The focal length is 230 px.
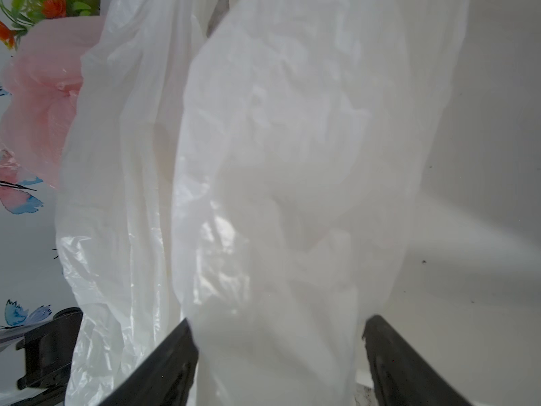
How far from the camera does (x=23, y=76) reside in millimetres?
226

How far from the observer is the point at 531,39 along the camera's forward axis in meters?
0.130

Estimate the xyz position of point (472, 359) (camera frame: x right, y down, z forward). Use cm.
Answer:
(13.3, 9.6, 14.6)

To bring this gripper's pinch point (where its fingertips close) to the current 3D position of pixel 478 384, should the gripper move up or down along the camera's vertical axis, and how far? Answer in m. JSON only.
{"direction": "down", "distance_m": 0.060}

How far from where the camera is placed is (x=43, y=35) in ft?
0.734

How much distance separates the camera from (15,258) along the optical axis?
513 millimetres

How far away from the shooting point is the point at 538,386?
12.8cm

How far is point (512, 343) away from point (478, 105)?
140mm

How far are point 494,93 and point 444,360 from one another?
169 millimetres

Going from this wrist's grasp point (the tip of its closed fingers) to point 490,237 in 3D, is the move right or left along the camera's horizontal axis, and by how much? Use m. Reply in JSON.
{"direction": "right", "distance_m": 0.136}

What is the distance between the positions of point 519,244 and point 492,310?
4.2 cm

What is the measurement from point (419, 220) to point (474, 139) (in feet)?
0.195

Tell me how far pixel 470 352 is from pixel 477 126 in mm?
139

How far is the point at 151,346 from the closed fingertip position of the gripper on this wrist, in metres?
0.104

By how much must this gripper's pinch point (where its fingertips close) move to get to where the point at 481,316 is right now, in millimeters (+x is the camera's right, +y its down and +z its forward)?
(133, 18, 48)

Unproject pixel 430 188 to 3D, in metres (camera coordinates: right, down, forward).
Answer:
(0.115, -0.010, 0.160)

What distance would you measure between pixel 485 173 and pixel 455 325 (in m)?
0.097

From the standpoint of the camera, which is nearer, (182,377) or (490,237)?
(182,377)

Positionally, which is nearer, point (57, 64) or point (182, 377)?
point (182, 377)

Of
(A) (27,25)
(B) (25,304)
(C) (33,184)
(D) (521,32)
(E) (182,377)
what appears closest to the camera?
(E) (182,377)

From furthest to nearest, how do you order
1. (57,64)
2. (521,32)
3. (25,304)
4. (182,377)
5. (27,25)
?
1. (25,304)
2. (27,25)
3. (57,64)
4. (521,32)
5. (182,377)

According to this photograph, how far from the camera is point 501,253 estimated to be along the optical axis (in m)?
0.137

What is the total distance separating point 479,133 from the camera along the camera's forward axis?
144 mm

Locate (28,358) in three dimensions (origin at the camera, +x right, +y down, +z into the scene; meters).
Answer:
(-0.311, 0.187, 0.301)

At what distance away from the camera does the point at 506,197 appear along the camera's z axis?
0.135 m

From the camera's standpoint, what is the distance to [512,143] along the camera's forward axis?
13.4 centimetres

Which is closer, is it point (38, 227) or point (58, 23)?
point (58, 23)
